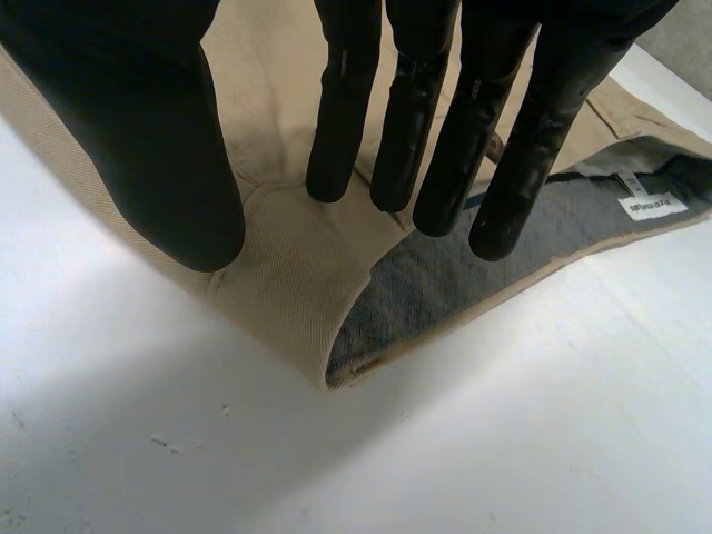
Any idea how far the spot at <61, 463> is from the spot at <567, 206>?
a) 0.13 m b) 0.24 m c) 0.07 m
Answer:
b
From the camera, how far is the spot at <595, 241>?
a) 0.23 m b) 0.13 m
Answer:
a
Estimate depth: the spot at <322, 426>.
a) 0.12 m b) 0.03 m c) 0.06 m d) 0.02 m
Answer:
a
